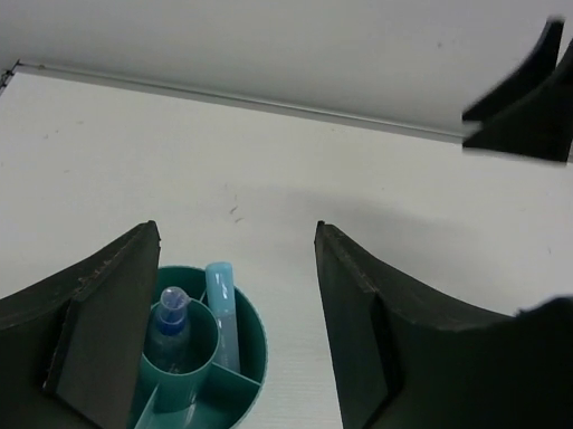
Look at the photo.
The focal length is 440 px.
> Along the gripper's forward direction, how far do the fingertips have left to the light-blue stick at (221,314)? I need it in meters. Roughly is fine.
0.07 meters
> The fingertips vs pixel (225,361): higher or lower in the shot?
higher
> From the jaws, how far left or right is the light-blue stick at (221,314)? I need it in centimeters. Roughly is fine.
2 centimeters left
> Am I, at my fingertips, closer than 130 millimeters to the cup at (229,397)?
no
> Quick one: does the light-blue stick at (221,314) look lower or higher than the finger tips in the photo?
lower
